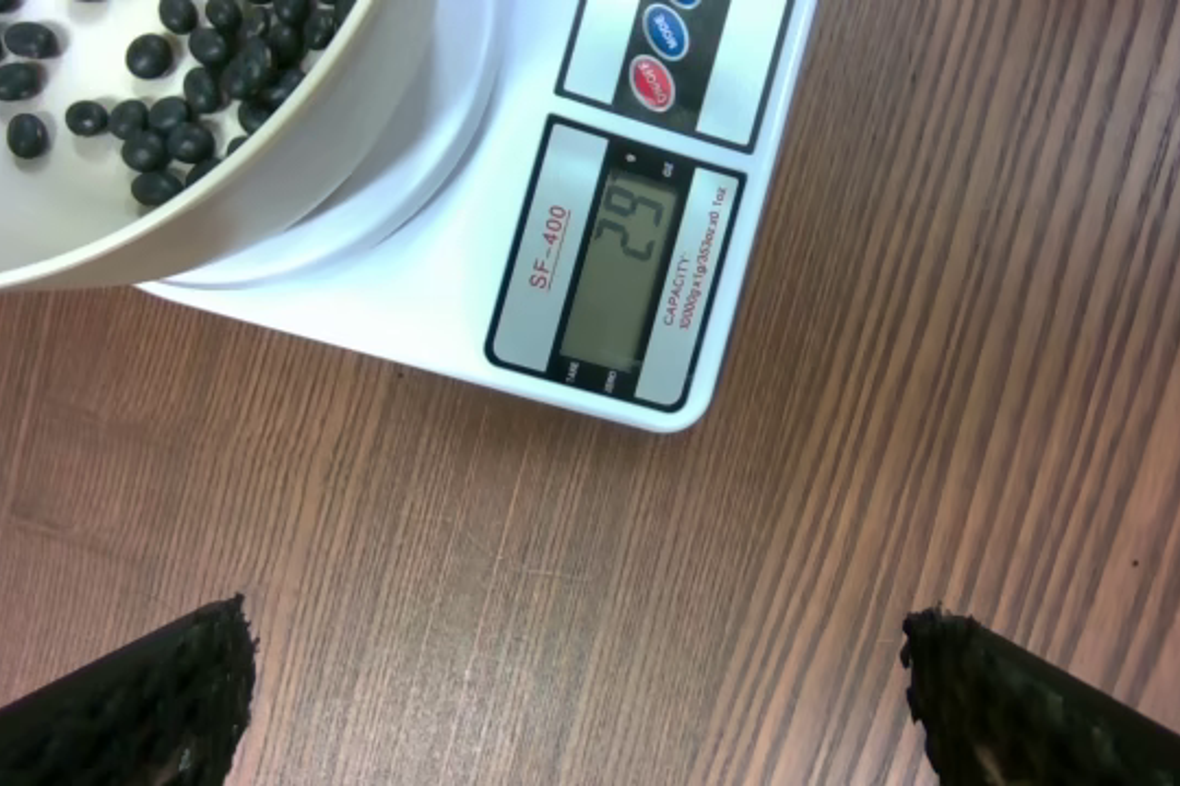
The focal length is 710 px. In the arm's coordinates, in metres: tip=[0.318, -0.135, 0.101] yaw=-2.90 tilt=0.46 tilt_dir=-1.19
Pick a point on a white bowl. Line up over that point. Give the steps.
White bowl: pixel (12, 225)
Going straight down, the gripper lands at: (621, 511)
Error right in the picture: about -0.139 m
Error up in the picture: about 0.070 m
Picture right, in the arm's axes = (cos(yaw), sin(yaw)) = (cos(-2.90), sin(-2.90)) = (-0.971, -0.239)
Picture up, in the arm's axes = (-sin(yaw), cos(yaw)) = (0.239, -0.971)
Move = error right * picture right + error up * picture up = -0.139 * (-0.971, -0.239) + 0.070 * (0.239, -0.971) = (0.152, -0.035) m
New position = tip + move = (0.318, -0.135) + (0.152, -0.035) = (0.470, -0.170) m
Length of the move = sqrt(0.152^2 + (-0.035)^2) = 0.156 m
Lined up to begin with (within 0.02 m)? 0.156 >= 0.02, so no
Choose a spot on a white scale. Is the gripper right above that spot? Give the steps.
White scale: pixel (521, 260)
Going straight down, the gripper lands at: (621, 511)
Error right in the picture: about -0.026 m
Error up in the picture: about 0.068 m
Picture right, in the arm's axes = (cos(yaw), sin(yaw)) = (cos(-2.90), sin(-2.90)) = (-0.971, -0.239)
Picture up, in the arm's axes = (-sin(yaw), cos(yaw)) = (0.239, -0.971)
Move = error right * picture right + error up * picture up = -0.026 * (-0.971, -0.239) + 0.068 * (0.239, -0.971) = (0.041, -0.060) m
New position = tip + move = (0.318, -0.135) + (0.041, -0.060) = (0.359, -0.195) m
Length of the move = sqrt(0.041^2 + (-0.060)^2) = 0.073 m
Lined up (within 0.02 m)? 0.073 >= 0.02, so no
